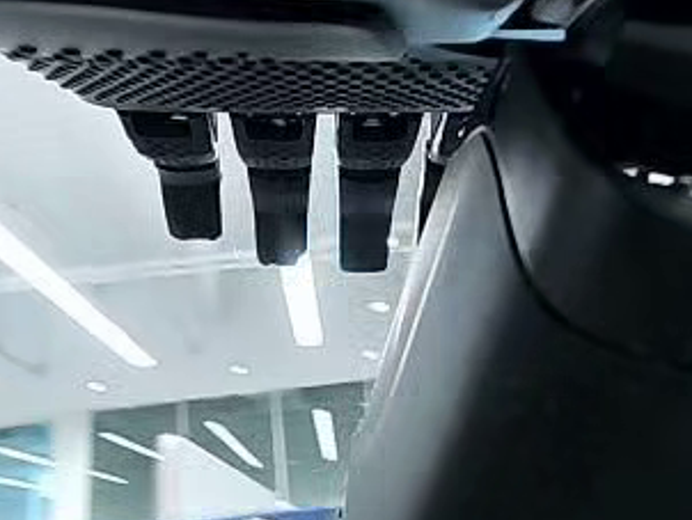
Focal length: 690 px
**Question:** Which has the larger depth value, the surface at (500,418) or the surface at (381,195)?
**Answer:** The surface at (381,195) lies farther out.

